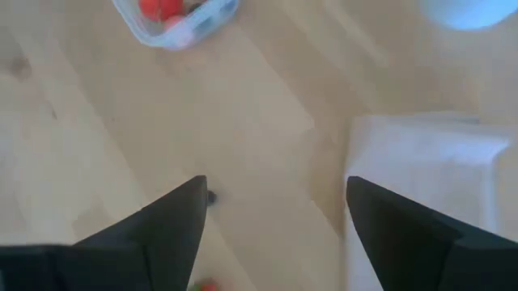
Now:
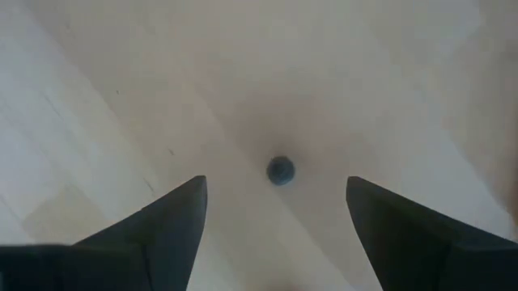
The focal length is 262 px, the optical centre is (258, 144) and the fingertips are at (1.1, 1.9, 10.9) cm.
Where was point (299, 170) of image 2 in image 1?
[221, 199]
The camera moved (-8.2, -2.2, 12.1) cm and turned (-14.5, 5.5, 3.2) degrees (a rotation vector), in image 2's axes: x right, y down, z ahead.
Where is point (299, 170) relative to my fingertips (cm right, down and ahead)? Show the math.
In image 1: (221, 199)
Lens distortion: small
Corrected for the turn = (221, 199) rotated by (14.5, -5.5, -3.2) degrees = (197, 135)
Shift in x = 197 - 299 = -102 px
Pixels from centre = 197 - 258 = -61 px
Depth = (focal length * move right - pixels from centre * move ahead) / shift = (262 * (-8.2) - (-61) * 12.1) / (-102) = (-2148.4 - (-738.1)) / (-102) = -1410.3 / (-102) = 13.8 cm
Right of the camera = (x - centre x) * depth / focal length = (299 - 258) * 13.8 / 262 = 2.2 cm
Down from the camera = (y - centre y) * depth / focal length = (170 - 144) * 13.8 / 262 = 1.4 cm
Offset = (right, down, depth) - fingertips = (2.2, 1.4, 13.8) - (1.1, 1.9, 10.9) = (1.1, -0.5, 2.9) cm
Is that point where the fingertips would close? no
